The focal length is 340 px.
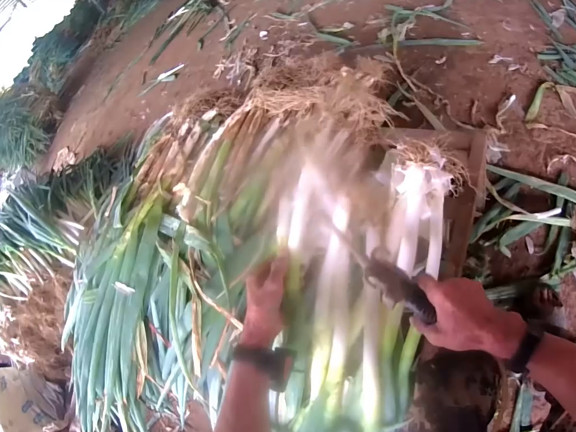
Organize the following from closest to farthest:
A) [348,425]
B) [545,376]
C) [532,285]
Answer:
[545,376]
[348,425]
[532,285]

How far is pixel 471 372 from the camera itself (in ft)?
1.191

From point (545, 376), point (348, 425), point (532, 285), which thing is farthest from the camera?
point (532, 285)

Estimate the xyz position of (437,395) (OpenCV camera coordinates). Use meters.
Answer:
(0.188, 0.242, 0.376)

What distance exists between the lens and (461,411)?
1.159ft

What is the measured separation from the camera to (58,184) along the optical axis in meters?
1.714

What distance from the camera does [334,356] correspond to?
0.538 m

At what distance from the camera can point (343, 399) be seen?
1.766ft

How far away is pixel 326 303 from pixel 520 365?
31.2 centimetres

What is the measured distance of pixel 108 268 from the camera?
714mm

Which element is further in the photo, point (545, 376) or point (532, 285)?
point (532, 285)

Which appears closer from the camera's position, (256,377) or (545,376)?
(545,376)

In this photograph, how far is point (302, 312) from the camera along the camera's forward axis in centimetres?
54.6

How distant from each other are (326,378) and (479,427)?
27.1 cm

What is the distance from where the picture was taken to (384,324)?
0.502 metres

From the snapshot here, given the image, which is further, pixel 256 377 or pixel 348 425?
pixel 348 425

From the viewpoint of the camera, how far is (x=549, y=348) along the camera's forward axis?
27.6 centimetres

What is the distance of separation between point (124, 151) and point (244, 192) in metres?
1.557

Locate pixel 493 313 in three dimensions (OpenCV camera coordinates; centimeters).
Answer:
(23.8, 11.8, 34.0)

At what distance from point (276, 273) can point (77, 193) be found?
1.749 metres

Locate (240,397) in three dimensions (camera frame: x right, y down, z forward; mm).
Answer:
(-70, 233, 399)

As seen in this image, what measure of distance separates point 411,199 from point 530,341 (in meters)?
0.267

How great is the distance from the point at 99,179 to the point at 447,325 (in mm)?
2054
